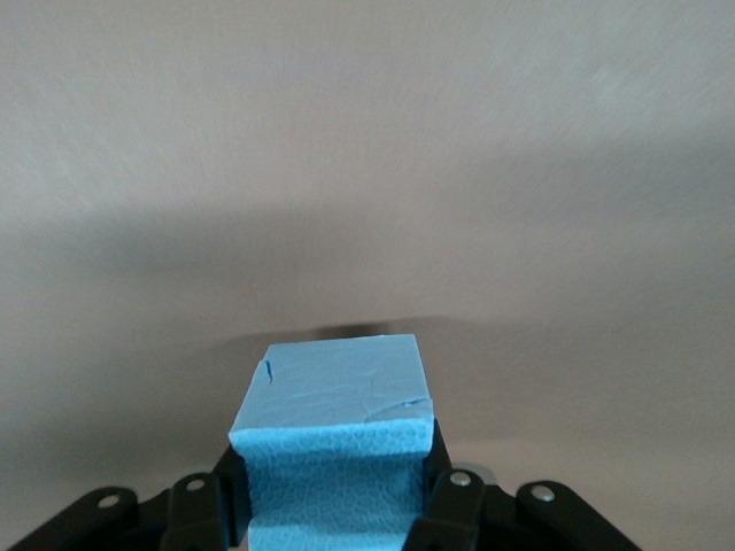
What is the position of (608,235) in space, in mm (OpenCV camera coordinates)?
(104, -18, 193)

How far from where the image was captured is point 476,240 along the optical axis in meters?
0.195

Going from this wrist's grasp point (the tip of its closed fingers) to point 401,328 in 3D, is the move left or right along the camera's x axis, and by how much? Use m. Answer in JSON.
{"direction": "right", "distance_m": 0.025}

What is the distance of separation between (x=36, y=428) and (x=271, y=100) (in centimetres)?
20.2

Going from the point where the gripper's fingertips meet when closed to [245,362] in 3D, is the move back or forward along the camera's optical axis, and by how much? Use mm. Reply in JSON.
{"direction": "forward", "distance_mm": 48}

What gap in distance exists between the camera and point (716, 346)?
0.674 ft

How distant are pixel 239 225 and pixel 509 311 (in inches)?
5.01

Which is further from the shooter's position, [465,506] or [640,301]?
[640,301]

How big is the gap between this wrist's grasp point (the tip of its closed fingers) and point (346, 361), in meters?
0.028

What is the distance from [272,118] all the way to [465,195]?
0.285 feet

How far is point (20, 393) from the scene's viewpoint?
0.716ft

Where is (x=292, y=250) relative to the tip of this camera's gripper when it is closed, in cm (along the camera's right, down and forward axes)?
(-2.4, -7.2, 3.4)

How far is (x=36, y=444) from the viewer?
22.6 centimetres

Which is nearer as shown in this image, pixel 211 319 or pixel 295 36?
pixel 295 36

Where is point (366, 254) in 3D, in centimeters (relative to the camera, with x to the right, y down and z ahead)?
(-0.2, -1.0, 19.7)

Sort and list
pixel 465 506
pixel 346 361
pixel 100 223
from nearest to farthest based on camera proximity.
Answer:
pixel 465 506 → pixel 346 361 → pixel 100 223

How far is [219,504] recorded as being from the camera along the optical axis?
0.347ft

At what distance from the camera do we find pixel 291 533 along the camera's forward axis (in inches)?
5.35

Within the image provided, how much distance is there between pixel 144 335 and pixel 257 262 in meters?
0.067

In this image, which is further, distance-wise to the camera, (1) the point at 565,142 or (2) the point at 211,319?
(2) the point at 211,319

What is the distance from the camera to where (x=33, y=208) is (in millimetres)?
195

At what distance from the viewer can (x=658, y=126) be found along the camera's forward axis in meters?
0.181

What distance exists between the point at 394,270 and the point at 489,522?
114 mm

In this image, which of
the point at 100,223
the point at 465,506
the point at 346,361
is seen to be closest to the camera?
the point at 465,506

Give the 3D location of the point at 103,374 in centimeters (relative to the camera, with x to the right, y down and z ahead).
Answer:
(-13.0, 4.8, 21.5)

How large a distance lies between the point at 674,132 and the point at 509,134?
2.69 inches

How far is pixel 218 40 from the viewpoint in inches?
6.93
